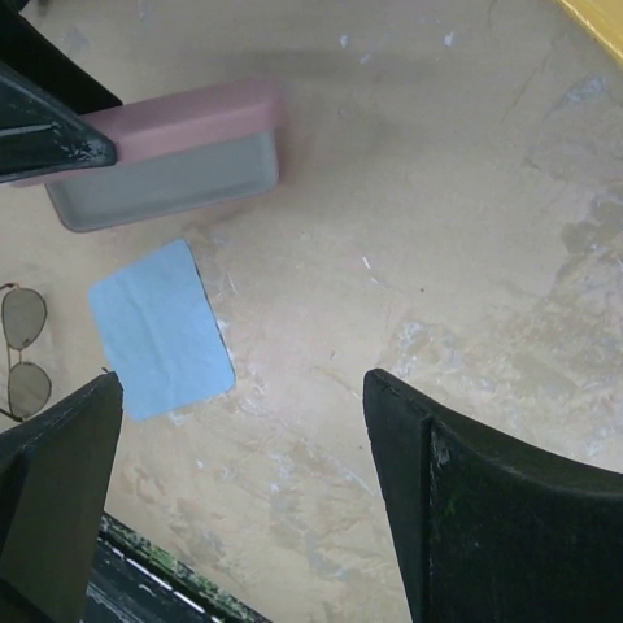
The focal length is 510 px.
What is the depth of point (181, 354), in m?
0.46
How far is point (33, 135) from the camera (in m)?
0.26
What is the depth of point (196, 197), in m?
0.33
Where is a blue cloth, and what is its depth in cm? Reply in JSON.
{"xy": [165, 351], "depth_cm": 46.9}
